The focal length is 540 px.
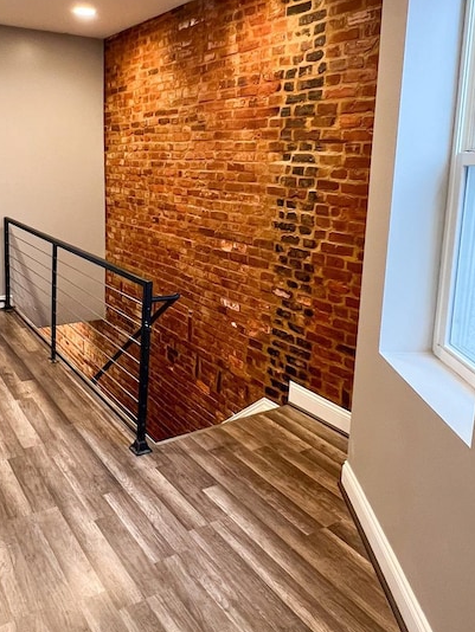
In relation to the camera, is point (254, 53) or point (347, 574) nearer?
point (347, 574)

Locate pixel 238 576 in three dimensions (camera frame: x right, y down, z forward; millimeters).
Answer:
(-4, 926, 2053)

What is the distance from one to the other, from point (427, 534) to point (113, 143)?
14.5ft

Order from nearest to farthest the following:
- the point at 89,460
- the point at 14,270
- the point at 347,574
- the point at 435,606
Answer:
the point at 435,606, the point at 347,574, the point at 89,460, the point at 14,270

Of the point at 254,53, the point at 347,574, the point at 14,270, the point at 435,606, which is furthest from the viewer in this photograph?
the point at 14,270

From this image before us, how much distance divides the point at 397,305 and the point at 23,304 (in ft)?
13.4

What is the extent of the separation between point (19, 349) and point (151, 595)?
2.57 m

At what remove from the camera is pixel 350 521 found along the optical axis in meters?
2.39

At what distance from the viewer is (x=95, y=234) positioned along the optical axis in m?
5.43

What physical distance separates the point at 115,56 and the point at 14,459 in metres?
3.79

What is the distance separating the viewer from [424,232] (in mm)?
2033

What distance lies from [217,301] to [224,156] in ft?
3.33

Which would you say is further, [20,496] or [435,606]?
[20,496]

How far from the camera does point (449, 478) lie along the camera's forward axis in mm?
1633

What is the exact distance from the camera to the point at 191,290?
164 inches

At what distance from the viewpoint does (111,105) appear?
4.97 metres

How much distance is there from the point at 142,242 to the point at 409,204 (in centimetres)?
316

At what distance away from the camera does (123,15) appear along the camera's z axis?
4065 millimetres

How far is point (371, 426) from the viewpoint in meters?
2.27

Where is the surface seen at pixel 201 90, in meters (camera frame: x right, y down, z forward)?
(-0.26, -1.63, 3.76)

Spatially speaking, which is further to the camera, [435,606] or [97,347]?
[97,347]

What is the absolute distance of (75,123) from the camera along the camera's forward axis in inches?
197

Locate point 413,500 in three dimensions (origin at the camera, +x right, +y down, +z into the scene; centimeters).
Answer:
(56, 59, 188)
